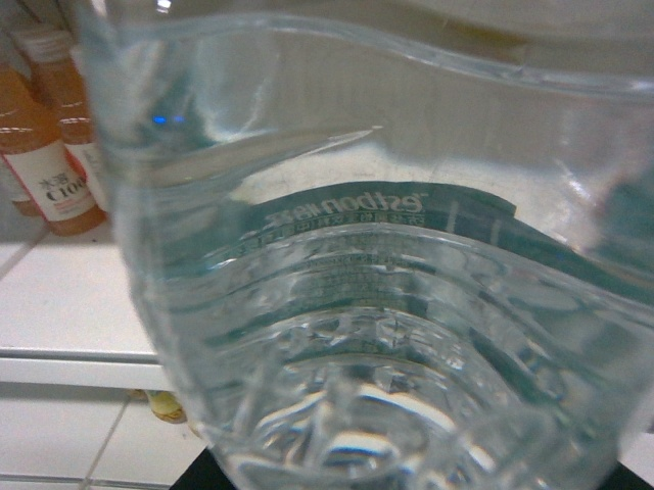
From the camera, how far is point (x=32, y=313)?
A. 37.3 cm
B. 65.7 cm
A.
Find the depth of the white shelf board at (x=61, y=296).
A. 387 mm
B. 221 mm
A.
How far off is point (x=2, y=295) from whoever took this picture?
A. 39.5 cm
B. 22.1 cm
A.
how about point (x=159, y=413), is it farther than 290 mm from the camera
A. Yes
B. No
A.
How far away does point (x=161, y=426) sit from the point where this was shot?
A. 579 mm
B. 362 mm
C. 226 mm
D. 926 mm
A.
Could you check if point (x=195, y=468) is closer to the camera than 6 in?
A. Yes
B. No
A.
